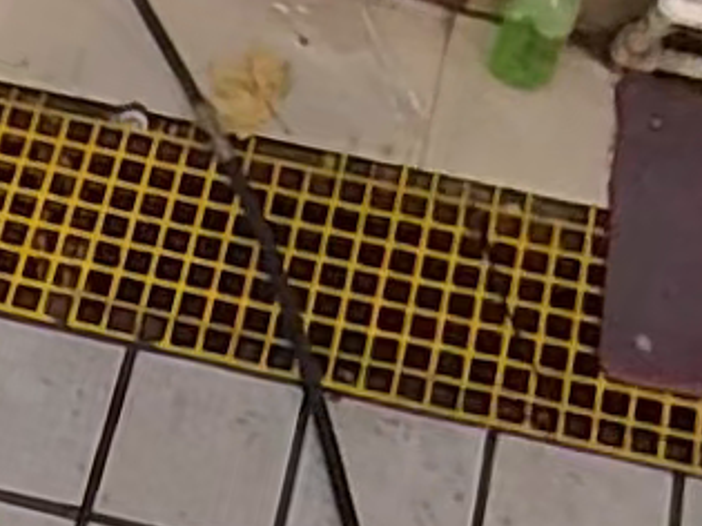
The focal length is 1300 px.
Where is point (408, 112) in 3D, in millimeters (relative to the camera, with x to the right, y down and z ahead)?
(70, -189, 1675)

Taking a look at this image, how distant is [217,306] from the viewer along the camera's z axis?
1580 millimetres

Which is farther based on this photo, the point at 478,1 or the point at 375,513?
the point at 478,1

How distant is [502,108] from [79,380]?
0.640m

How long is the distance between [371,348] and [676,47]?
539mm

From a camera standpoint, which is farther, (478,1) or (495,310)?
(478,1)

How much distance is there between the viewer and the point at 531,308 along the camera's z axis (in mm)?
1595

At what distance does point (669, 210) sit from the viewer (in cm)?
164.2

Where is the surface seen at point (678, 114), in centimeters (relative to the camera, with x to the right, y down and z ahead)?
(40.7, -18.4, 170.8)

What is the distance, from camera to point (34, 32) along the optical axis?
1736mm

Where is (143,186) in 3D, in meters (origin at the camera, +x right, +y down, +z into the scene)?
(-0.265, -0.098, 1.649)

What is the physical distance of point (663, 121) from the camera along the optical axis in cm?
169.4

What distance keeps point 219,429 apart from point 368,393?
7.09 inches

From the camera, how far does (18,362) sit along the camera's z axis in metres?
1.536

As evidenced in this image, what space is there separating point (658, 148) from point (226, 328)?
1.912 ft

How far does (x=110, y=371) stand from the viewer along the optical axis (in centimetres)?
154.9

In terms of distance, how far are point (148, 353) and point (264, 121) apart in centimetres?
34.8

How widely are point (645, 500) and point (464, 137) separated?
1.645 ft

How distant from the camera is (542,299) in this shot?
5.254ft

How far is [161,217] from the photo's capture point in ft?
5.357
